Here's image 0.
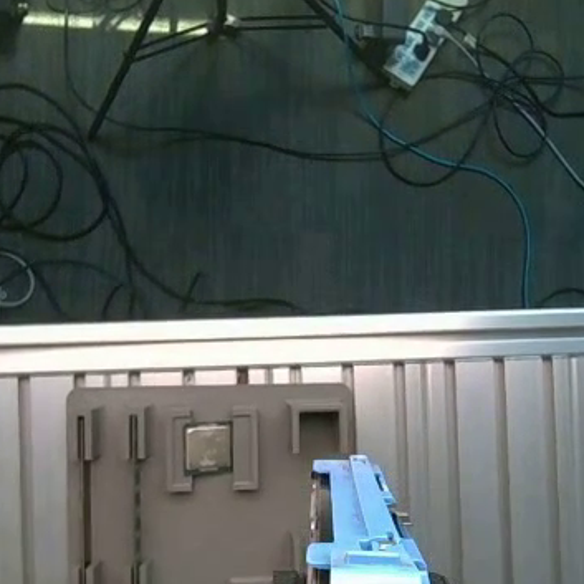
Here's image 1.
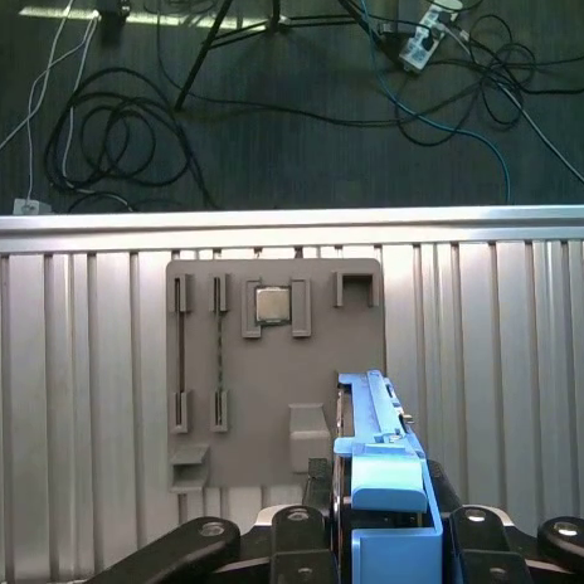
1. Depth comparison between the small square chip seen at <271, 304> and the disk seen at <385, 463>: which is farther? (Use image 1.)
That's the small square chip.
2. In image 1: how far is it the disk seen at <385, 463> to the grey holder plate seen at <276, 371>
Estimated: 37 cm.
